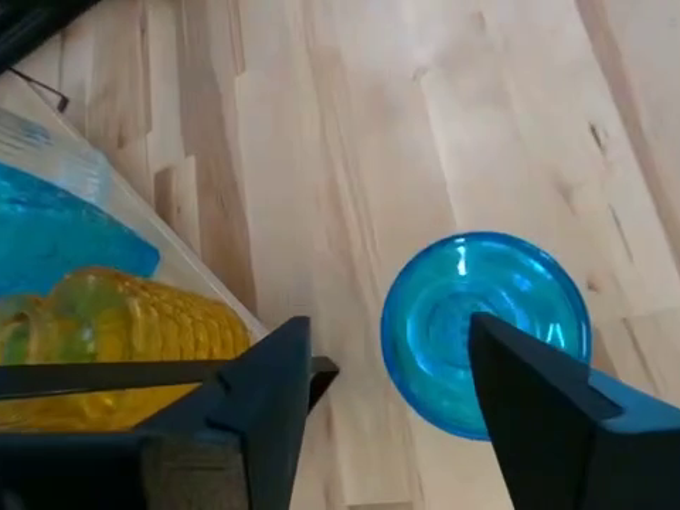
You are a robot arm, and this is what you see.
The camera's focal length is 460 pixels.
Q: If I drew a straight line from the point at (269, 36) to the point at (333, 384), how long would it be (meters)?
A: 0.252
Q: Measure how far the point at (567, 472) and the point at (497, 208) are from each other. Measure in meters.
A: 0.184
Q: How far away from the viewer does the point at (585, 180) sit (meters)?
A: 0.218
Q: How far would I have to move to get from the point at (376, 320) to the point at (152, 152) in a straight line (meters)?
A: 0.244
Q: Does the camera see the point at (567, 472) at a greater distance than the point at (333, 384)? True or false?
A: False.
Q: How far back from the lens is the point at (376, 320) (meters)?
A: 0.256
Q: How far away from the viewer does the point at (269, 36) sit (meters)?
A: 0.339
Q: Of the point at (152, 152) and the point at (497, 208), which sits deeper in the scene?
A: point at (152, 152)
